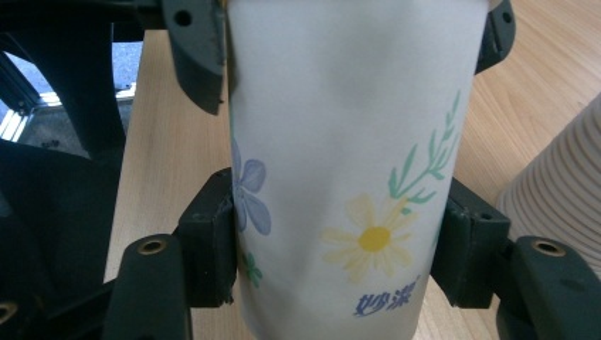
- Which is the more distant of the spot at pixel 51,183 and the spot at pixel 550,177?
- the spot at pixel 51,183
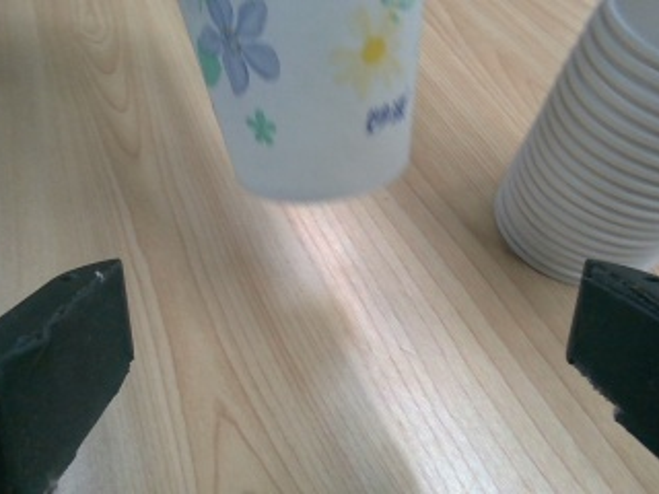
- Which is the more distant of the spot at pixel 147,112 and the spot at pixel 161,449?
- the spot at pixel 147,112
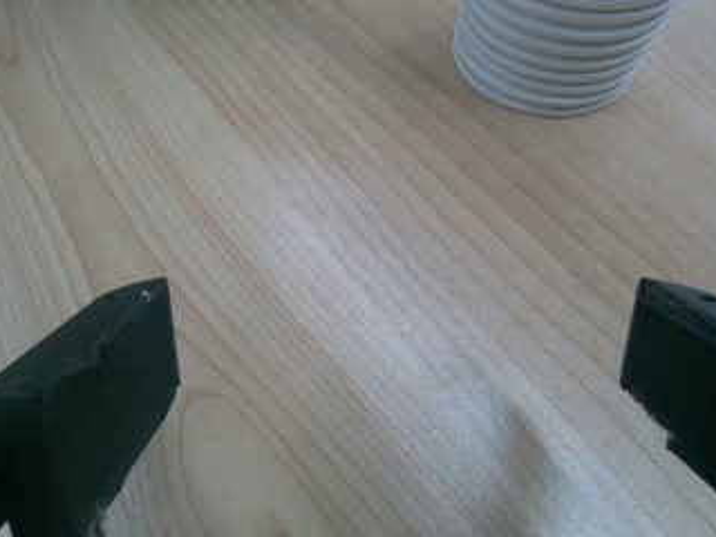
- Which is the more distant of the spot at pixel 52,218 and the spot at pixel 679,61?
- the spot at pixel 679,61
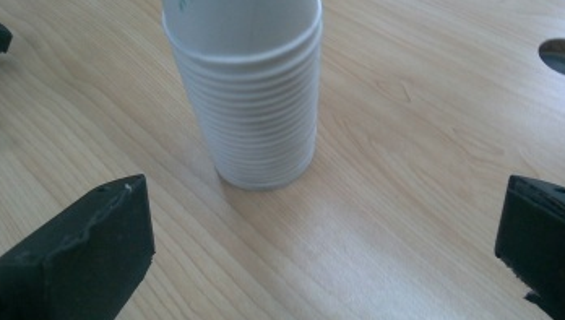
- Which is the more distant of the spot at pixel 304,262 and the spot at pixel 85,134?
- the spot at pixel 85,134
